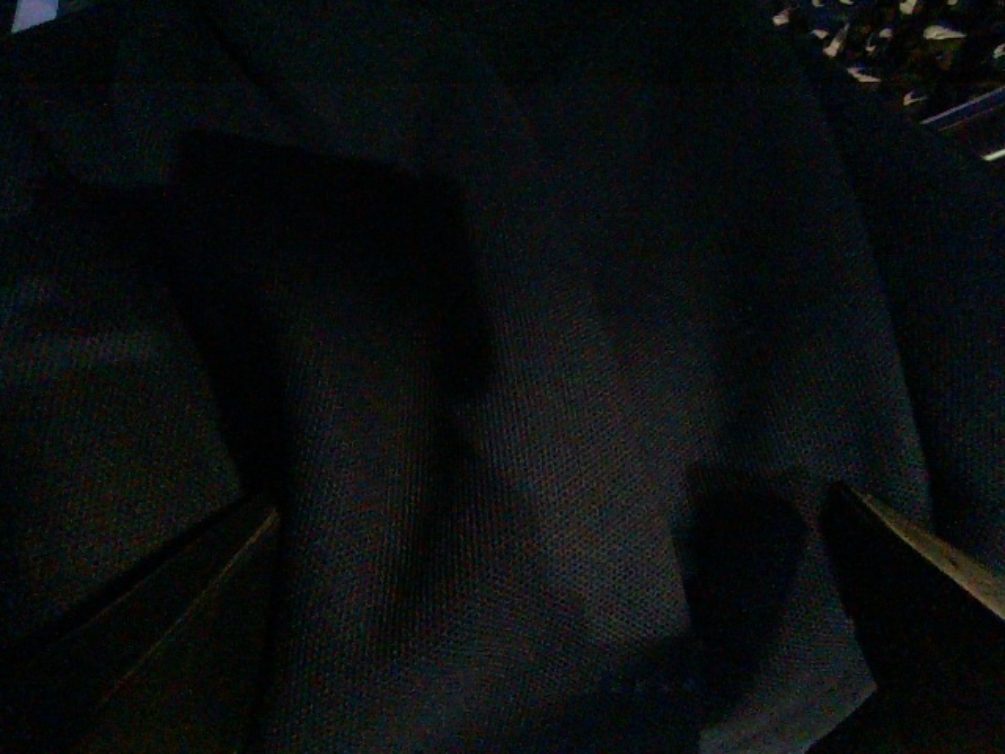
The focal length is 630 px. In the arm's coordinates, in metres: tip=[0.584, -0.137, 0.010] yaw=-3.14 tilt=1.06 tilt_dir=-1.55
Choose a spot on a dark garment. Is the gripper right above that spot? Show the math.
Dark garment: pixel (581, 291)
Going straight down, the gripper lands at: (565, 500)
Error right in the picture: about 0.002 m
Error up in the picture: about 0.026 m
Picture right, in the arm's axes = (cos(yaw), sin(yaw)) = (cos(-3.14), sin(-3.14)) = (-1.000, -0.002)
Picture up, in the arm's axes = (-sin(yaw), cos(yaw)) = (0.002, -1.000)
Move = error right * picture right + error up * picture up = 0.002 * (-1.000, -0.002) + 0.026 * (0.002, -1.000) = (-0.002, -0.026) m
New position = tip + move = (0.584, -0.137) + (-0.002, -0.026) = (0.582, -0.163) m
Length of the move = sqrt((-0.002)^2 + (-0.026)^2) = 0.026 m
Lined up (within 0.02 m)? 0.026 >= 0.02, so no
